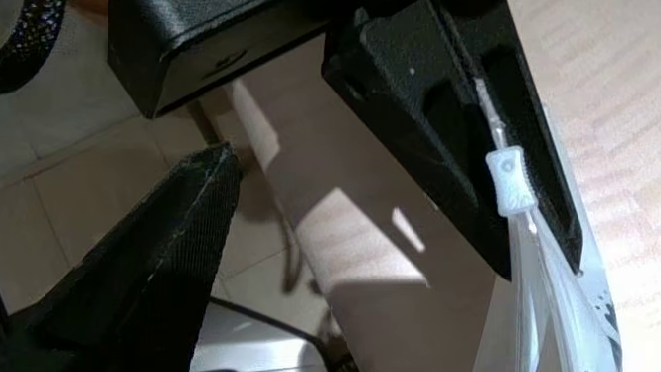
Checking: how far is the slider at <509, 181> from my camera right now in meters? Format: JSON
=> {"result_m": 0.116}
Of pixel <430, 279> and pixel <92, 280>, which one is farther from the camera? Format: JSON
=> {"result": "pixel <430, 279>"}
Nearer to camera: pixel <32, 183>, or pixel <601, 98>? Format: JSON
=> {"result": "pixel <601, 98>"}
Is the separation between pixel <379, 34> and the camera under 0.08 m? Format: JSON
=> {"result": false}
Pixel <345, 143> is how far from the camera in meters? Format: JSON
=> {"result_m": 0.275}
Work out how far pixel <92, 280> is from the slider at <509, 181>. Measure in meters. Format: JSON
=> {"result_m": 0.071}
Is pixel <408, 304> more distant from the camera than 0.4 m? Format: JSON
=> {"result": false}
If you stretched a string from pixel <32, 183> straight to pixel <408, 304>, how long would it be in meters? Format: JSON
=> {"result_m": 1.053}
